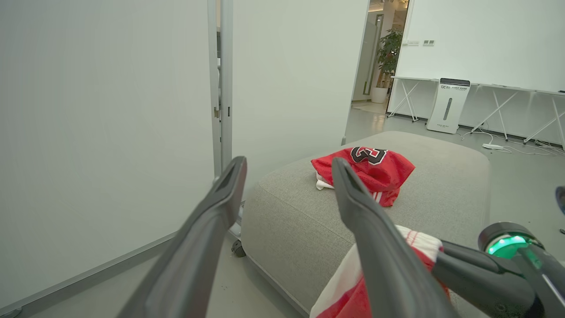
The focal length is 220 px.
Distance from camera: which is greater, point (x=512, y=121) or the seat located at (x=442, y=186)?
point (x=512, y=121)

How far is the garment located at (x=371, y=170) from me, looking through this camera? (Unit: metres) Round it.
about 0.47 m

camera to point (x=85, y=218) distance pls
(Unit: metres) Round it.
about 0.52 m

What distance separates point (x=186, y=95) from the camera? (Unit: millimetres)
about 634 mm

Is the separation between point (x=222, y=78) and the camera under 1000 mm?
yes

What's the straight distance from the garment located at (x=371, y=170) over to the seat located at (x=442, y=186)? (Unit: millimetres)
about 276 mm

